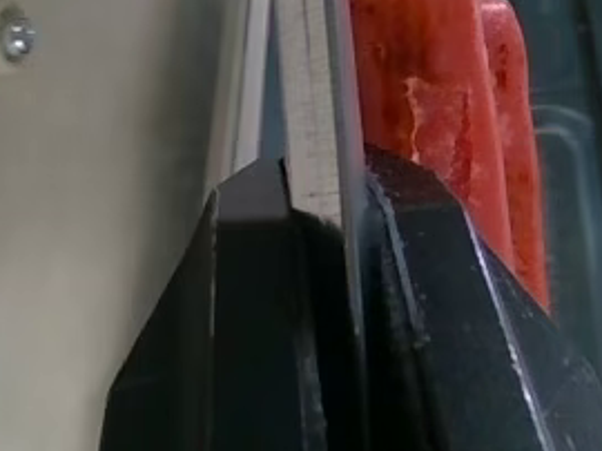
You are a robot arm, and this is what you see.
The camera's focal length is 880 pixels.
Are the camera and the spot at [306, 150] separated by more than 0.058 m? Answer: yes
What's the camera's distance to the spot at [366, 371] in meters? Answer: 0.068
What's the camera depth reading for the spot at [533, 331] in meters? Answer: 0.067
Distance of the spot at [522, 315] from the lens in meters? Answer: 0.067
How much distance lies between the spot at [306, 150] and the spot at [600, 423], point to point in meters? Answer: 0.030
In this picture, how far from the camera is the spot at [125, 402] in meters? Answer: 0.064
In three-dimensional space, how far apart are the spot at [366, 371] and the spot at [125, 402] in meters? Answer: 0.018
